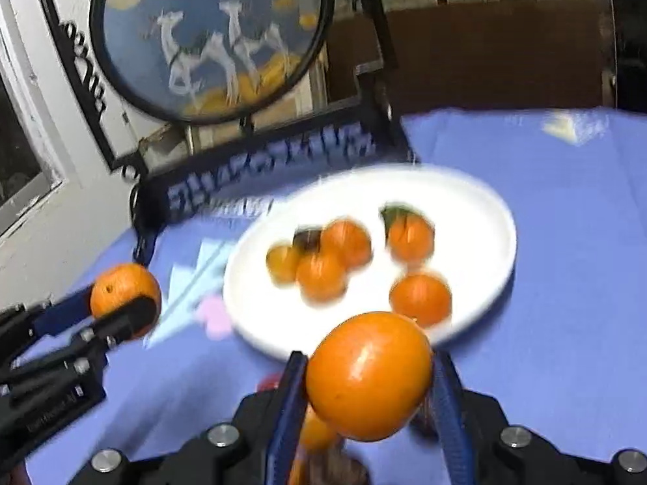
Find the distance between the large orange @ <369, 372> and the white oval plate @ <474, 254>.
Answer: The estimated distance from the white oval plate @ <474, 254> to the large orange @ <369, 372> is 252 mm.
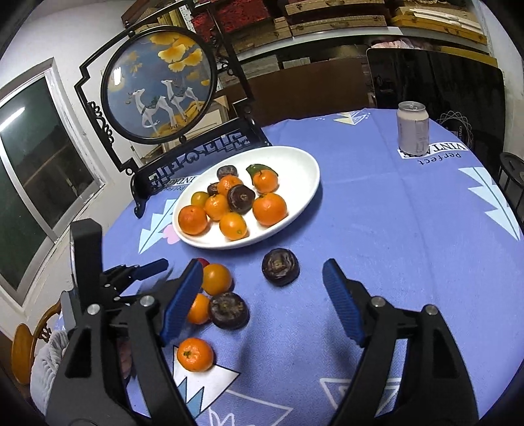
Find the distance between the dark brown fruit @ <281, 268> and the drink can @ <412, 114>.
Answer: The estimated distance from the drink can @ <412, 114> to the dark brown fruit @ <281, 268> is 320 mm.
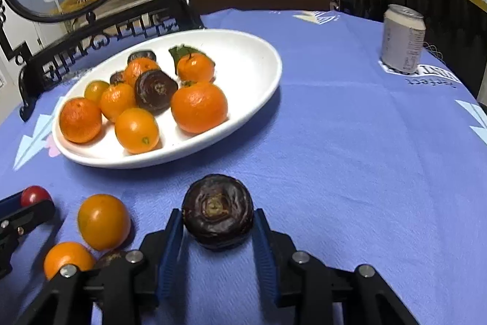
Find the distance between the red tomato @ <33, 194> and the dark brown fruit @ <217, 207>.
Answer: The estimated distance from the dark brown fruit @ <217, 207> to the red tomato @ <33, 194> is 153 mm.
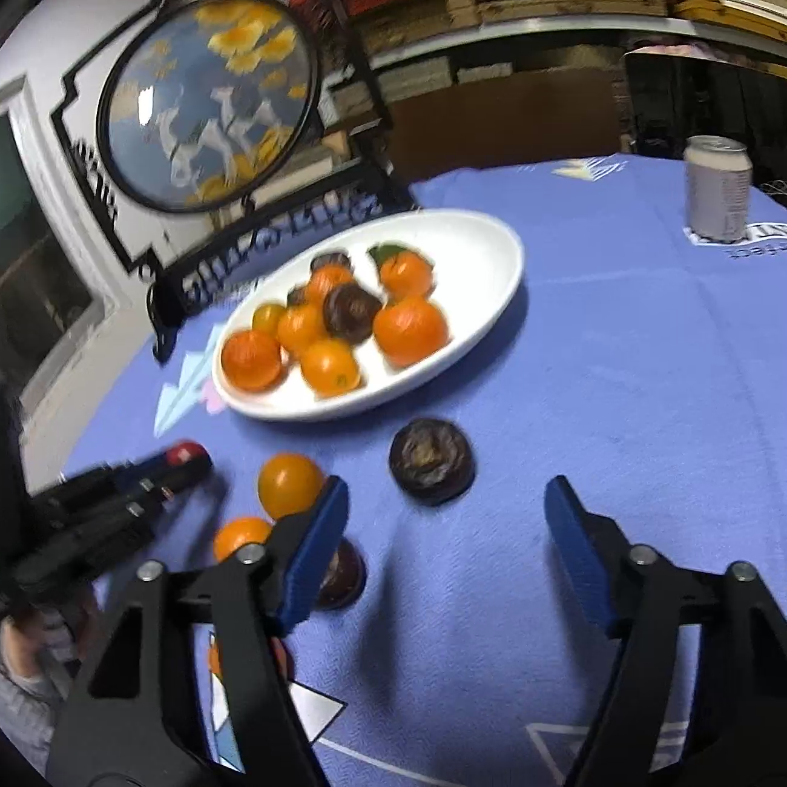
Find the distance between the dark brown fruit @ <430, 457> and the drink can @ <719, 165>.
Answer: The estimated distance from the drink can @ <719, 165> to the dark brown fruit @ <430, 457> is 315 mm.
